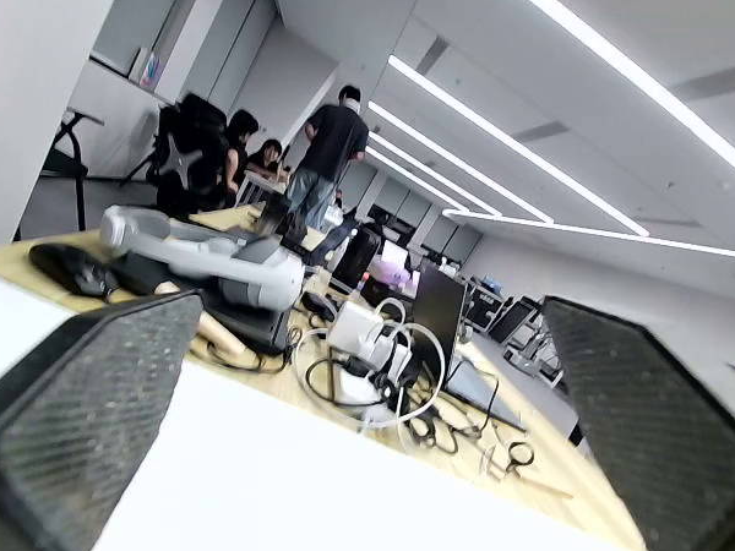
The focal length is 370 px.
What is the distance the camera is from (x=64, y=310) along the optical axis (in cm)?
38.7

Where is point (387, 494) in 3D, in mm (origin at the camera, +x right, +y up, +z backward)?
(22, -233, -384)

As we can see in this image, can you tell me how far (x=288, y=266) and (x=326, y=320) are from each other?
259mm

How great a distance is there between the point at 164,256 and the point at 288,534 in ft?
1.399

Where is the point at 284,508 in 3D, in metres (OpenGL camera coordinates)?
(-0.068, -0.193, -0.299)

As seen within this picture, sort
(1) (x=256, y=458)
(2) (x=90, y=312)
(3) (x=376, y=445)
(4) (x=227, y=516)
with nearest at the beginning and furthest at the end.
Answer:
(2) (x=90, y=312) → (4) (x=227, y=516) → (1) (x=256, y=458) → (3) (x=376, y=445)

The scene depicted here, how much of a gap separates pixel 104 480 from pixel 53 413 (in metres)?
0.018

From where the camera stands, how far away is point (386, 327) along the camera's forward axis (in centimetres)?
66.2

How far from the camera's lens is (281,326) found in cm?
59.2

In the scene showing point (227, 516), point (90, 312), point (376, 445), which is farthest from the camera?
point (376, 445)

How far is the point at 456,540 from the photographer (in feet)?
1.213

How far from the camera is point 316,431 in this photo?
1.381 feet

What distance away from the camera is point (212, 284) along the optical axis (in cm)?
59.1

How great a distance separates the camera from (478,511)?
44.2cm

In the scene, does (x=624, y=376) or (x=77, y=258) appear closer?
(x=624, y=376)

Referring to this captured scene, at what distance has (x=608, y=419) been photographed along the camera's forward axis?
2.68 inches

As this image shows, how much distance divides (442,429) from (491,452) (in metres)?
0.104

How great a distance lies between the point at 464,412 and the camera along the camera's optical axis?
75.6 centimetres

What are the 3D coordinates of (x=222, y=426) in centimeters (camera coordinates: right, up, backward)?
(-14.0, -14.6, -35.3)

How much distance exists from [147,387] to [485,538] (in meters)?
0.459

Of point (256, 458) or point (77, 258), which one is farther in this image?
point (77, 258)

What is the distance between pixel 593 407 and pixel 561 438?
3.507 feet

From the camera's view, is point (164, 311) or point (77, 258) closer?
point (164, 311)
